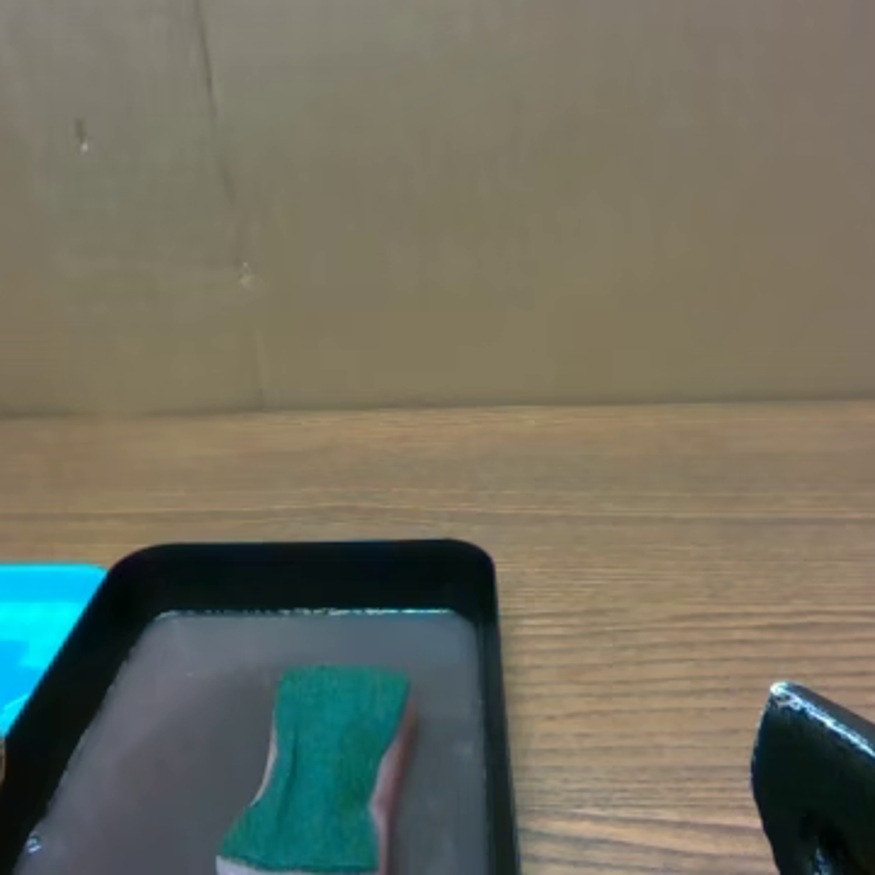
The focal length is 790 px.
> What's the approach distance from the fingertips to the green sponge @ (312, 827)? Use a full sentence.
The remaining forward travel before the fingers are even with the green sponge @ (312, 827) is 11.2 centimeters.
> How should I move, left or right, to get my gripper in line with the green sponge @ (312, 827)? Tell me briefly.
The green sponge @ (312, 827) is positioned to the gripper's left.
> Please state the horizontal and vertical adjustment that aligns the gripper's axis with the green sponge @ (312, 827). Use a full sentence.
It's 2.1 centimeters to the left and 15.7 centimeters down in the gripper's frame.
